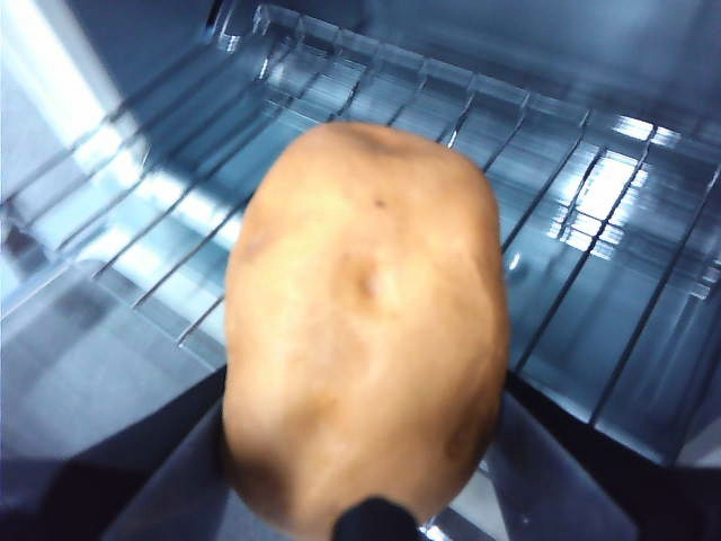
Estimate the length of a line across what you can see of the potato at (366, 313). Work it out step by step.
Physical size ≈ 7.4 cm
Opposite edges: (362, 500), (372, 126)
Size in pixels = √((372 − 362)² + (500 − 126)²) = 374 px
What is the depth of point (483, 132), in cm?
28.3
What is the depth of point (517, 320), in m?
0.235
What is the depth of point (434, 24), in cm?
28.9
